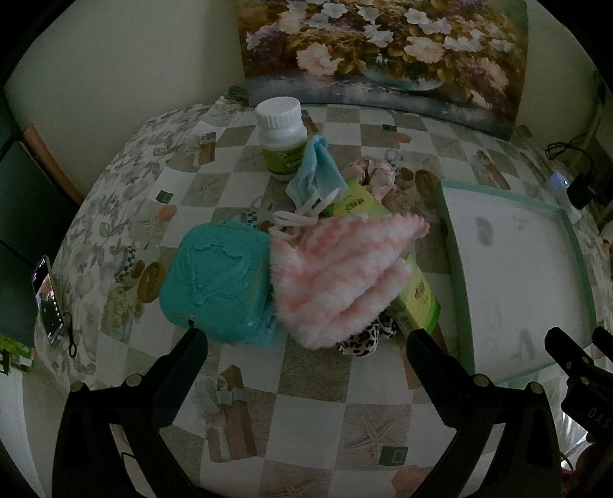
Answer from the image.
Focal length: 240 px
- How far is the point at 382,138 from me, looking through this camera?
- About 31.8 cm
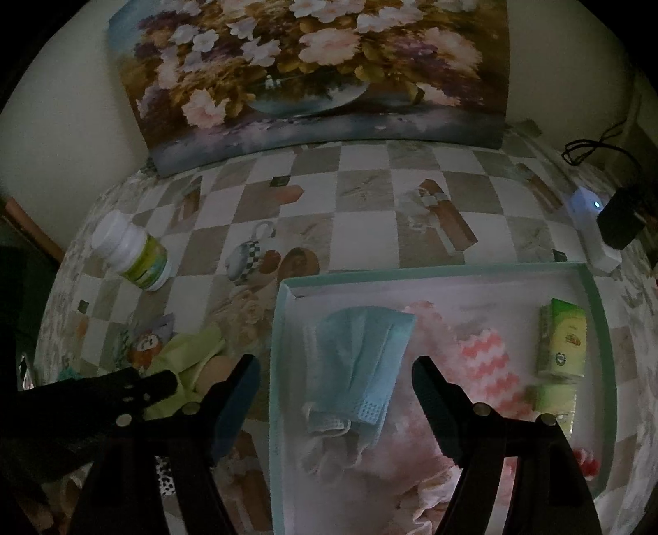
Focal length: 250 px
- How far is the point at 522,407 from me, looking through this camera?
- About 13.3 cm
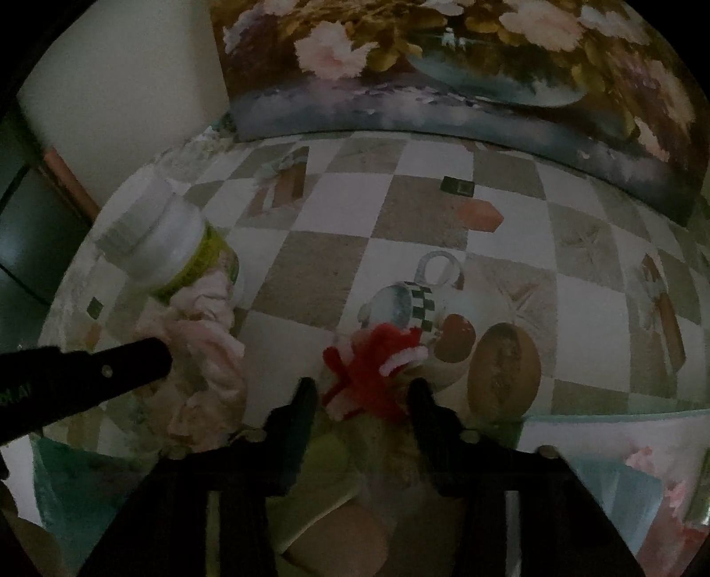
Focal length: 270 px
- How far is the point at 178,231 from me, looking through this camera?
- About 10.9 cm
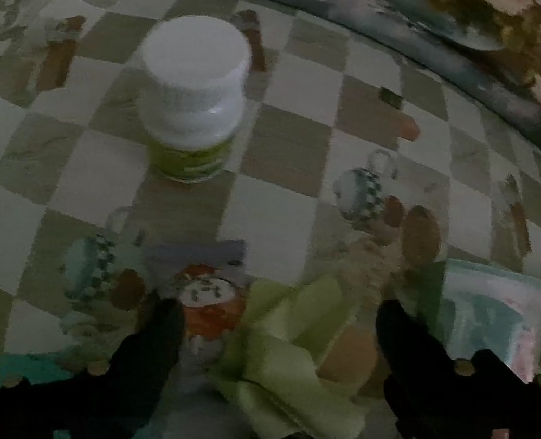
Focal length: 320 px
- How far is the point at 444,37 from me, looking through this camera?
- About 27.2 cm
